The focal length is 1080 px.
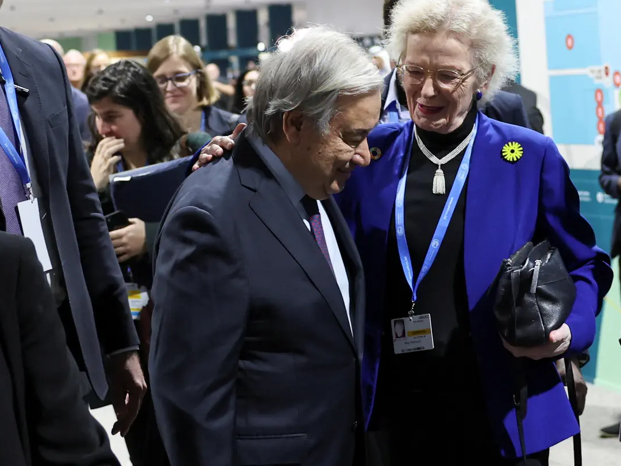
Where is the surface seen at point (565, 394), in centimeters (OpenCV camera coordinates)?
(61, 39, 258)

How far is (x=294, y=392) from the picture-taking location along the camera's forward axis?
2.05 meters

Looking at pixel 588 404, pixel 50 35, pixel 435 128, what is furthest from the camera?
pixel 50 35

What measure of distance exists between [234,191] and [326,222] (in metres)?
0.28

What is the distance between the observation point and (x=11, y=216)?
2.50m

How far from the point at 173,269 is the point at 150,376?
22 cm

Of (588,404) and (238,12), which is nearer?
(588,404)

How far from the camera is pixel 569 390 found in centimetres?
276

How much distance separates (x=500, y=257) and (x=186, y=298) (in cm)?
83

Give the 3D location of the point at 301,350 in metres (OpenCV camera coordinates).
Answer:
(-0.02, 0.22, 2.05)

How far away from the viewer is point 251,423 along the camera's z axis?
6.68 ft

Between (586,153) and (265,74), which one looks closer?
(265,74)

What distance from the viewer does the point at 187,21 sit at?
31.4 metres

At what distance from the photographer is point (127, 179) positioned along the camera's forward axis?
11.3 feet

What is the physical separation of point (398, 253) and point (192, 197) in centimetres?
66

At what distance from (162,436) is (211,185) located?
1.58 ft

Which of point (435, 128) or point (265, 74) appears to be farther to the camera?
point (435, 128)

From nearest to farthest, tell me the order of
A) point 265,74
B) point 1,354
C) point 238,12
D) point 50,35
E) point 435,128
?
point 1,354 < point 265,74 < point 435,128 < point 238,12 < point 50,35

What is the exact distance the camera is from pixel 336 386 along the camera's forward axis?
210 cm

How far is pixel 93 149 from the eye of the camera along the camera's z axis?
14.1ft

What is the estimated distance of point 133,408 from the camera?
2885 mm

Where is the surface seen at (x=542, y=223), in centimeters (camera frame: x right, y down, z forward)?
(56, -2, 259)

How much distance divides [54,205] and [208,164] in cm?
53
